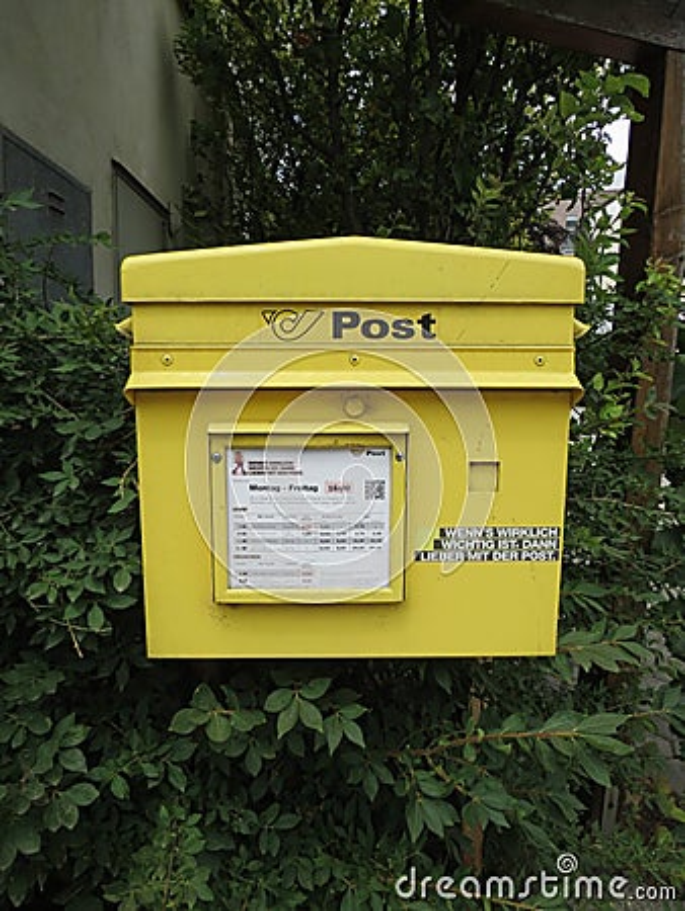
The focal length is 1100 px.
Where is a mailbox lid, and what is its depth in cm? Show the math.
Location: (353, 274)
Opposite edges: (122, 274), (580, 274)
Apparent size = 580 − 122 = 458 px
Real size ≈ 41.9 cm
Distance = focal length × real size ÷ apparent size = 1100 × 41.9 ÷ 458 = 100.6 cm
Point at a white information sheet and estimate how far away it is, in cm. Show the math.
Location: (309, 517)
Opposite edges: (230, 523), (390, 513)
Apparent size = √((390 − 230)² + (523 − 513)²) = 160 px
Real size ≈ 15.2 cm
Distance = focal length × real size ÷ apparent size = 1100 × 15.2 ÷ 160 = 104.5 cm
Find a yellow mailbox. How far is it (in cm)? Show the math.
Location: (353, 448)
Opposite edges: (142, 456), (564, 436)
Apparent size = √((564 − 142)² + (456 − 436)²) = 422 px
Real size ≈ 39.6 cm
Distance = focal length × real size ÷ apparent size = 1100 × 39.6 ÷ 422 = 103.2 cm
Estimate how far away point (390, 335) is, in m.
1.02
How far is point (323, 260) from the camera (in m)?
1.01
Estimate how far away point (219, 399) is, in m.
1.02
